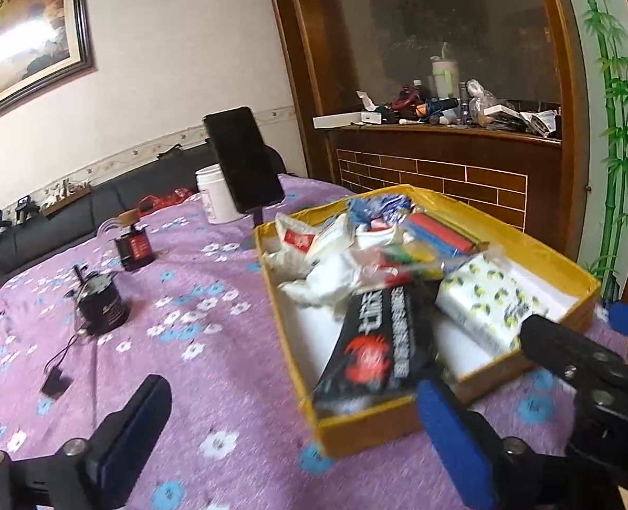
| sensor-to-surface at (312, 246) distance (m) | 0.306 |
| deeper object, the surface at (172, 54) vs the surface at (128, 325) | surface at (172, 54) |
| the surface at (391, 120) camera depth (m) | 1.163 |
| distance between the surface at (172, 54) and the surface at (128, 325) (m) | 1.846 |
| camera-to-surface at (286, 54) distance (m) | 1.596 |
